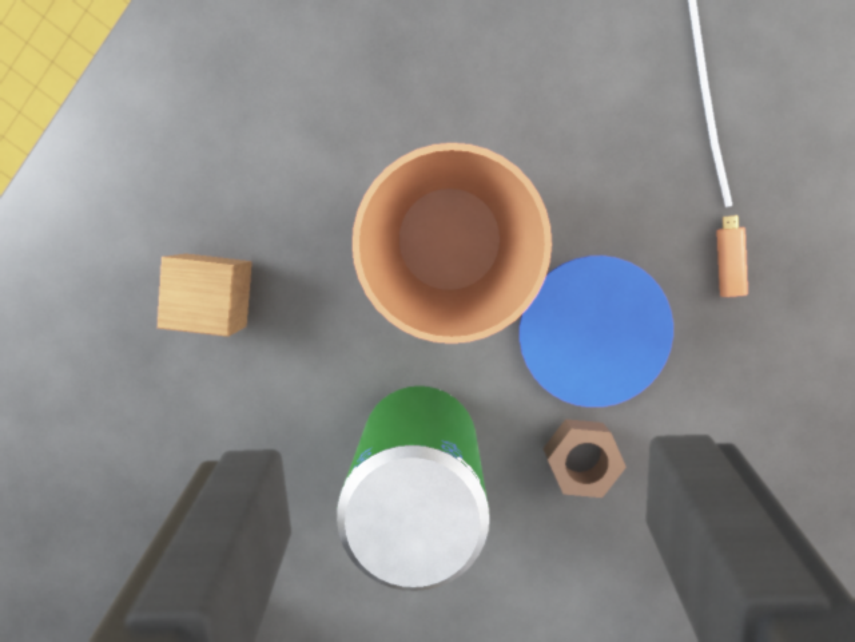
The straight-line distance between the gripper tips and the nut is thirty-three centimetres.
Horizontally, the surface at [416, 26] is offset from the gripper to the left.
To line the gripper up with the surface at [259, 129], it should move eleven centimetres to the left and three centimetres up.
Along the camera's viewing axis, the block is thirty-nine centimetres out.
Relative to the jaws, the side-to-side position of the block is thirteen centimetres to the left.
Relative to the jaws, the side-to-side position of the plug is sixteen centimetres to the right.
With respect to the gripper tips, the lateral displacement of the coaster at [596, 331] is eight centimetres to the right.
The horizontal and vertical correction to target the can is two centimetres to the left and eleven centimetres down.
